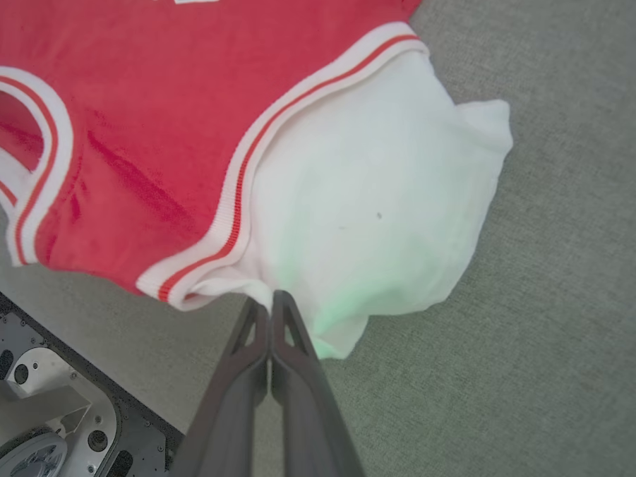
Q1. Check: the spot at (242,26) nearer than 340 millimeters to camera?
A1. yes

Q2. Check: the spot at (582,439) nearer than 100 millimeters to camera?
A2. no

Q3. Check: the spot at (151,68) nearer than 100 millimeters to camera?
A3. no

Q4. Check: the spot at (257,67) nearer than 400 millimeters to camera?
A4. yes

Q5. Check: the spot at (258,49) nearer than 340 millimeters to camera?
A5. yes

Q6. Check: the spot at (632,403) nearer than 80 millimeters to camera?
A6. no

